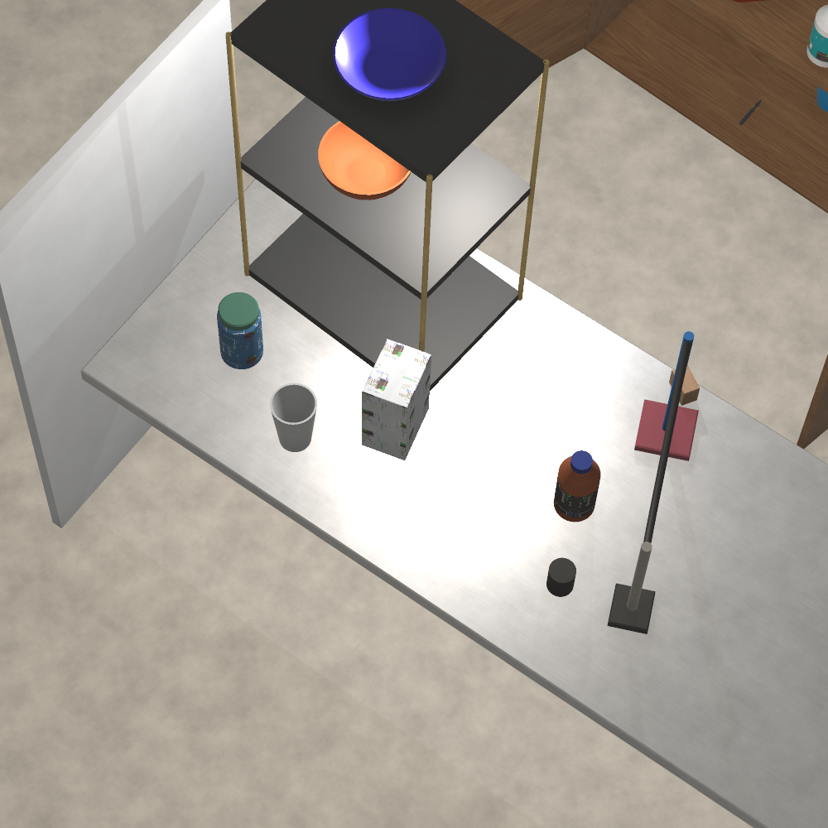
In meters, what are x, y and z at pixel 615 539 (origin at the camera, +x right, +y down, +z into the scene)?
(0.286, 0.178, 3.445)

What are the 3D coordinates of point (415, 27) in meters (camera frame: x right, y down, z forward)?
(0.002, -0.495, 3.107)

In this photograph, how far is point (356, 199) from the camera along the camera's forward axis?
3347mm

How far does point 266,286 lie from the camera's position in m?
3.627

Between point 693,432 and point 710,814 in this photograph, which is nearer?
point 693,432

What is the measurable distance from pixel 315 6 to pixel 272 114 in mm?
1455

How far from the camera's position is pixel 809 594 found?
3410mm

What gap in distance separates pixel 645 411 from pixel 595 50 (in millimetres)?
1343

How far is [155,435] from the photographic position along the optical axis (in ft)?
13.994

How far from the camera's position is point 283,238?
365.2cm

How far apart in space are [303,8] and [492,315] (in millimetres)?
644

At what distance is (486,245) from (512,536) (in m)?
1.131

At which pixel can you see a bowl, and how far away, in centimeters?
[358,166], 336.9 centimeters

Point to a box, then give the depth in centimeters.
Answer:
(396, 399), 336.1 centimeters

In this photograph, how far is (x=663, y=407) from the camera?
3.530 metres

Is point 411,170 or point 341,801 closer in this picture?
point 411,170

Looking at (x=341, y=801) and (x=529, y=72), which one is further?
(x=341, y=801)

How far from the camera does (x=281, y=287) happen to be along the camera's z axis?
3.611 m

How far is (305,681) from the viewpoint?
13.294ft
